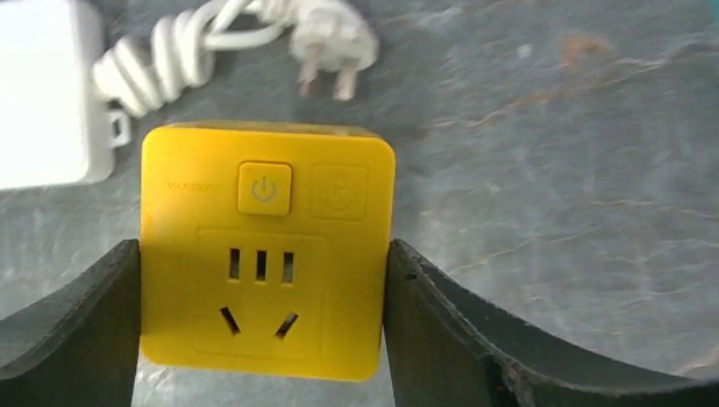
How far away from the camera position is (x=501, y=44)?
9.88 inches

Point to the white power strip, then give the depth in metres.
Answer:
[37,34], 0.220 metres

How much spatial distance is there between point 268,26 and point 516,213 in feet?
0.421

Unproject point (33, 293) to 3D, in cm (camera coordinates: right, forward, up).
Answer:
(-15.3, 25.8, -4.3)

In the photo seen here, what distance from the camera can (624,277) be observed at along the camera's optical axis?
0.842 feet

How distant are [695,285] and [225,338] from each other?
0.202 meters

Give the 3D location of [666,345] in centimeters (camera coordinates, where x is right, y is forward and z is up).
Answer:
(12.2, 25.8, -5.7)

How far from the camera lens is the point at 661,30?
25.1cm

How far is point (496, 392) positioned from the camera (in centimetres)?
7.7

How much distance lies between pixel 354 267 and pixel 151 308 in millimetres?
49

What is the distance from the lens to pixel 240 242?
135mm

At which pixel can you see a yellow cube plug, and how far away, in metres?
(266, 252), 0.136 metres

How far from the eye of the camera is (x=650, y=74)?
0.252 meters

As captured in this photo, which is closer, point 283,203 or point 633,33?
point 283,203

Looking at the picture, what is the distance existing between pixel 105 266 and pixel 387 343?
6.7 centimetres

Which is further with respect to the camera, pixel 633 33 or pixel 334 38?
pixel 633 33

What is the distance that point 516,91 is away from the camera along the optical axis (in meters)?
0.252

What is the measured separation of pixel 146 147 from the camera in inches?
5.15
